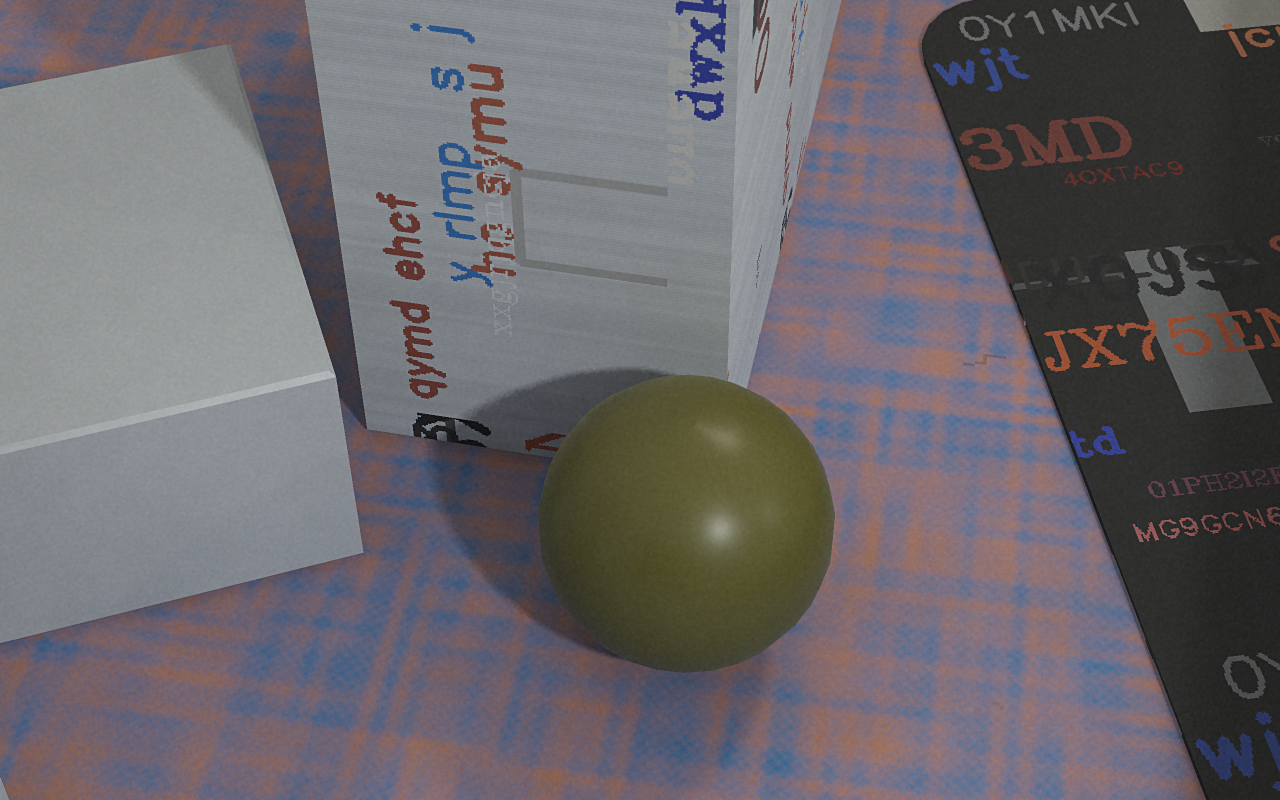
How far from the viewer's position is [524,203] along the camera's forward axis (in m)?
0.309

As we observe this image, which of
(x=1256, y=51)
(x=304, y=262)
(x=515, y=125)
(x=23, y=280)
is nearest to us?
(x=515, y=125)

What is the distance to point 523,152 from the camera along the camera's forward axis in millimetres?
302

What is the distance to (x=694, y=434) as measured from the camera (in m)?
0.294

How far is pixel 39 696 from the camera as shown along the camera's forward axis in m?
0.317

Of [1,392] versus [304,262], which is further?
[304,262]

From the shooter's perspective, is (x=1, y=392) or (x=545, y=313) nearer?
(x=1, y=392)

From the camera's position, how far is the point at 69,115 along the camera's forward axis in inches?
13.59

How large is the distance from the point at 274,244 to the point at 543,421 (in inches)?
2.01

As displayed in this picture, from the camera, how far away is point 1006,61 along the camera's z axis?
41.7cm

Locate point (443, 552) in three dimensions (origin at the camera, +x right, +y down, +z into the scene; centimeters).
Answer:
(-3.1, 2.4, 33.6)

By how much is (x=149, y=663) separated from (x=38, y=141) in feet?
0.280

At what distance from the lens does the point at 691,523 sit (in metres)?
0.290

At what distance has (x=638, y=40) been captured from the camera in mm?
283

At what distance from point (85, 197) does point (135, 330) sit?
3.2 centimetres

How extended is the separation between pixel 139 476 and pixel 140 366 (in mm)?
16

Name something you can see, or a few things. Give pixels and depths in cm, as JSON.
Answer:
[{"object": "ball", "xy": [686, 523], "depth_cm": 29.0}]

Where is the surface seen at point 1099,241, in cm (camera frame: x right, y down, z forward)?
(8.2, -2.8, 38.2)
